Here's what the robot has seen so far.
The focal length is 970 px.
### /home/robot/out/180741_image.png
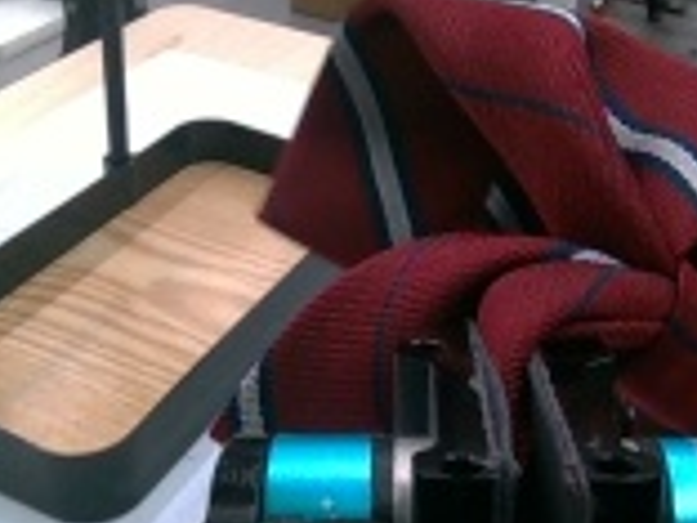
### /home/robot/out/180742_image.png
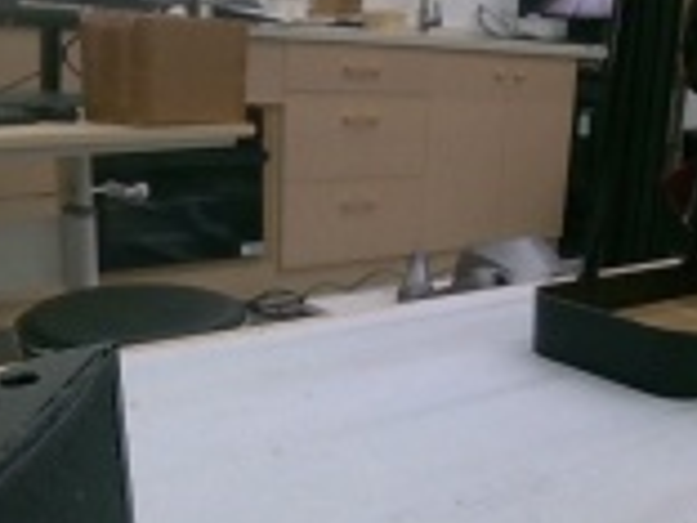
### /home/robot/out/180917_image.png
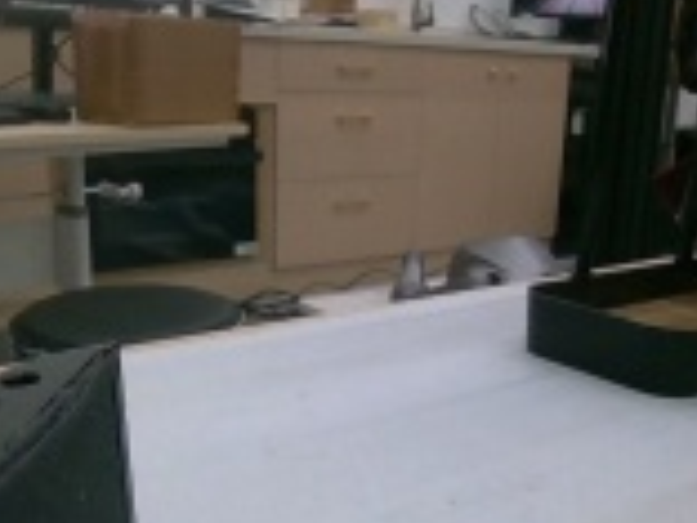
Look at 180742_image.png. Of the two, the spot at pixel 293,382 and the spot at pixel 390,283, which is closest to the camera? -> The spot at pixel 293,382.
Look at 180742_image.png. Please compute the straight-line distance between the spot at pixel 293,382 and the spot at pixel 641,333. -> ~6.0 inches.
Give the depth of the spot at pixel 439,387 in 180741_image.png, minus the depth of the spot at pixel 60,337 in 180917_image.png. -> -45.1 inches.
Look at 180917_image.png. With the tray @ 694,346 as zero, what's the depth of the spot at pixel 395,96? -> ~110.4 inches.
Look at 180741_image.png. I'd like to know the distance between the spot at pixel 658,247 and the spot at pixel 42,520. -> ~9.4 inches.
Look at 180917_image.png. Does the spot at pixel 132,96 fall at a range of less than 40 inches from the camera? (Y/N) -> N.
